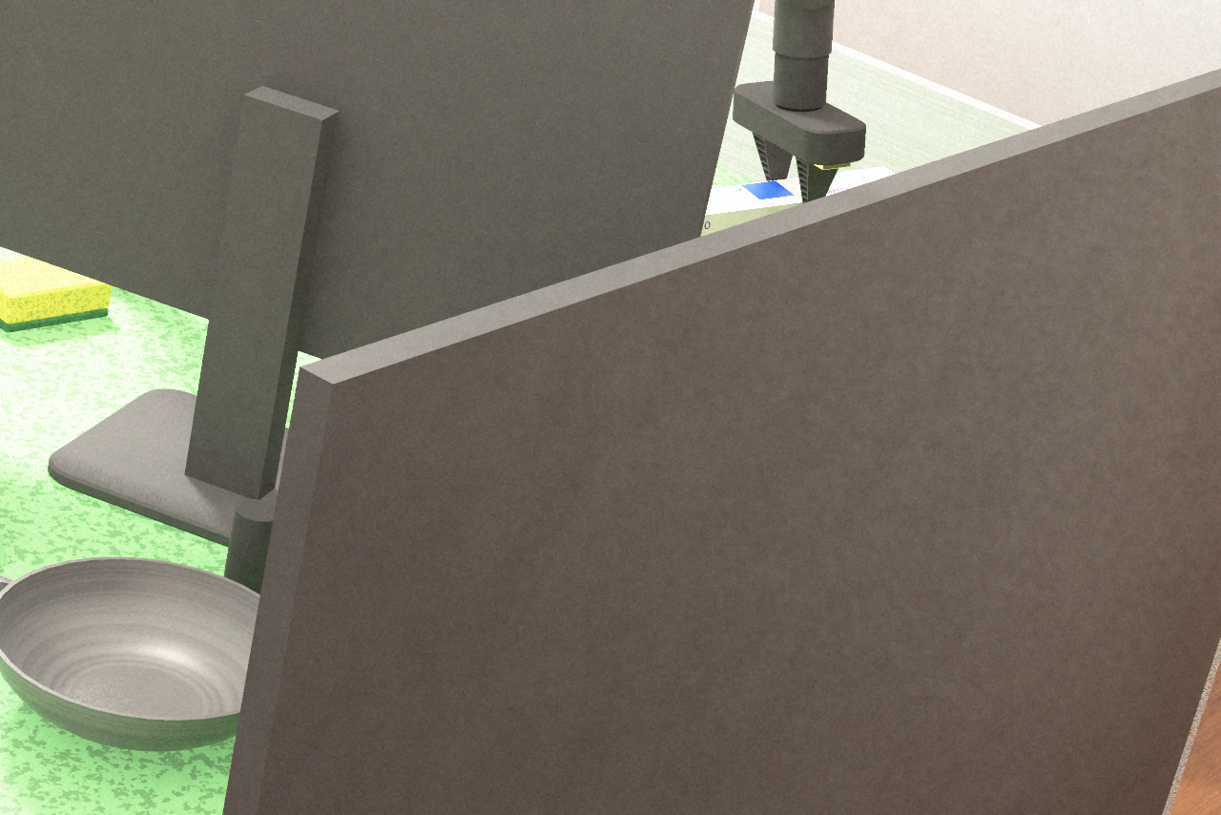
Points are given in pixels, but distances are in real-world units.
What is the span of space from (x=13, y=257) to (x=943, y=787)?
0.81 m

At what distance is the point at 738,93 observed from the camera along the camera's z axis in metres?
2.24

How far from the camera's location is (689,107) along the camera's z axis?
1749 millimetres

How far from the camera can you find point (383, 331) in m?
1.87

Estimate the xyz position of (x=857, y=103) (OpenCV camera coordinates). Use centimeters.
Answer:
(22.3, -27.5, 263.5)

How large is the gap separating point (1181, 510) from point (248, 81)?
0.88 metres

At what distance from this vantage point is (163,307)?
86.32 inches

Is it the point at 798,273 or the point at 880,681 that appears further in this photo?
the point at 880,681

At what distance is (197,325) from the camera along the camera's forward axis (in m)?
2.17

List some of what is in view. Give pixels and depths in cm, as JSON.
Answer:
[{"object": "bowl", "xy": [130, 650], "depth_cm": 172.4}, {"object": "sponge", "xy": [47, 295], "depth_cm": 210.7}]

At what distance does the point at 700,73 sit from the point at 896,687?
0.47 metres

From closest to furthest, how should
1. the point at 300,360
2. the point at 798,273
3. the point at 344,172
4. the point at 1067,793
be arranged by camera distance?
the point at 798,273
the point at 344,172
the point at 300,360
the point at 1067,793

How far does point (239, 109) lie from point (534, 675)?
0.50 meters

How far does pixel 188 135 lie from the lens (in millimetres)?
1877

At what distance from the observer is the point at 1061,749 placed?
2.31 m

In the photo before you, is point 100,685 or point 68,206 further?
point 68,206

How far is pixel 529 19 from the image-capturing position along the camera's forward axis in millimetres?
1767

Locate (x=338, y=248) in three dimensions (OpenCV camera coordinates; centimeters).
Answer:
(-17.5, -10.2, 186.6)
